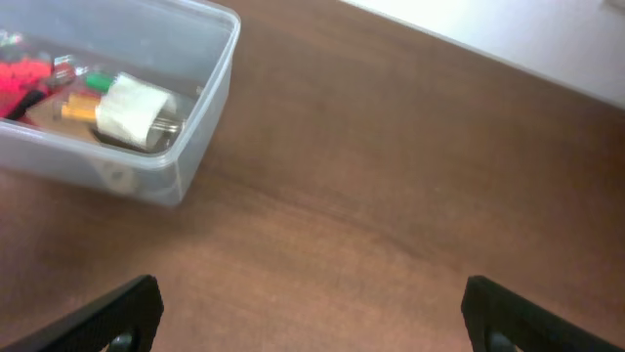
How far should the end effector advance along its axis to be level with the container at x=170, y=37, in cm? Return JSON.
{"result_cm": 29.5}
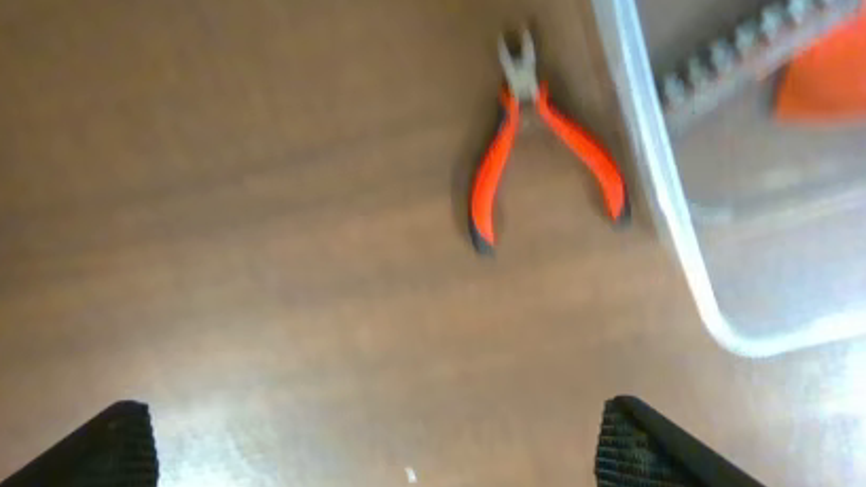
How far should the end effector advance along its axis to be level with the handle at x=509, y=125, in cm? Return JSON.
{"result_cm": 25.1}
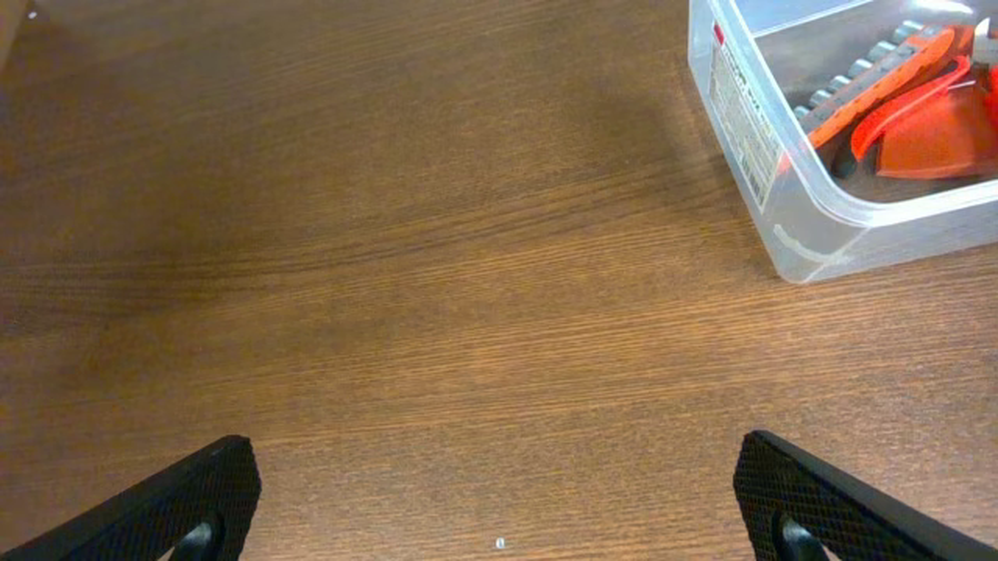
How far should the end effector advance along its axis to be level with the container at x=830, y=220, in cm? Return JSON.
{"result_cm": 10.2}
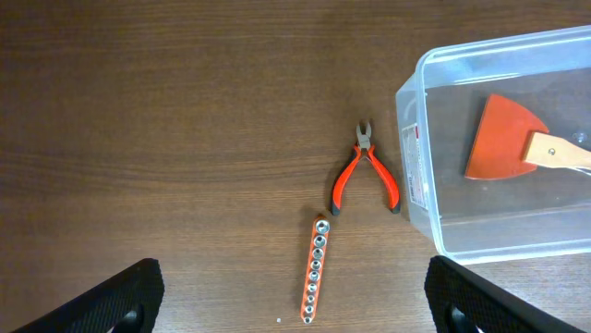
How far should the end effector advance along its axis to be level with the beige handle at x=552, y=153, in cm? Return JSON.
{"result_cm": 24.0}
